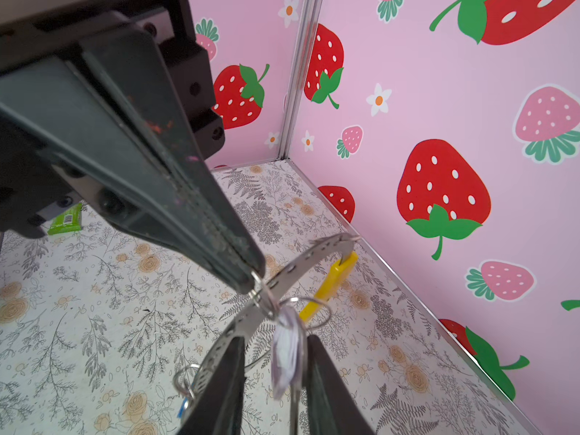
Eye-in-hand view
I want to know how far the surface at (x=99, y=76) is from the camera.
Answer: about 2.6 inches
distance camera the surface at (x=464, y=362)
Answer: about 18.9 inches
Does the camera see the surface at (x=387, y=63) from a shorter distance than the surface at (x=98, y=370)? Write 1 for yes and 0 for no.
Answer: 0
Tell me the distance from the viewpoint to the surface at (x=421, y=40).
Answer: about 18.2 inches
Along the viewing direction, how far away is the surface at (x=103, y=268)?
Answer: about 17.6 inches
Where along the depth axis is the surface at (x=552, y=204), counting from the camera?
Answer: about 14.8 inches
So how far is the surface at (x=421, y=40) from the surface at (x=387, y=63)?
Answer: about 2.8 inches
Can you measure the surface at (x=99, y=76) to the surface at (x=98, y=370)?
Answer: about 17.1 inches
